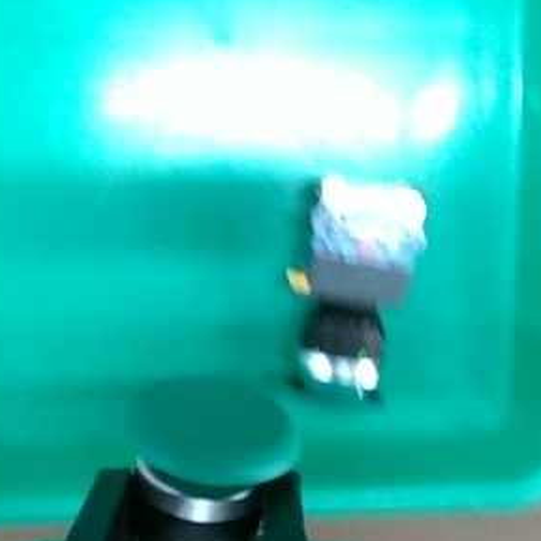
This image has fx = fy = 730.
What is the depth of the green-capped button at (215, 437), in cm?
15.2
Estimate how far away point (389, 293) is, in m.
0.241
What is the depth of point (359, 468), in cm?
26.8
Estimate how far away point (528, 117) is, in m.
0.258
